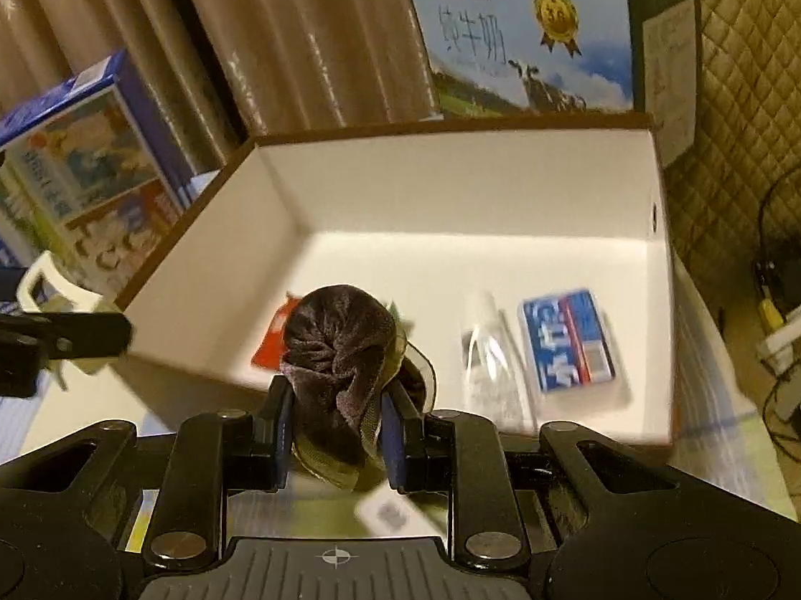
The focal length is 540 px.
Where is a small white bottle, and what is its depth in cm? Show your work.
Position in the image: (494, 375)
Edge pixels: (463, 372), (519, 358)
Size in pixels = √((519 - 463)² + (372 - 358)²) = 58 px
Real size ≈ 3.8 cm
Depth = focal length × real size / size in pixels = 540 × 3.8 / 58 = 35.4 cm
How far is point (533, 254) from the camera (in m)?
0.422
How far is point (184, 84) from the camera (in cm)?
149.8
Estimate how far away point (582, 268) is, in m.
0.393
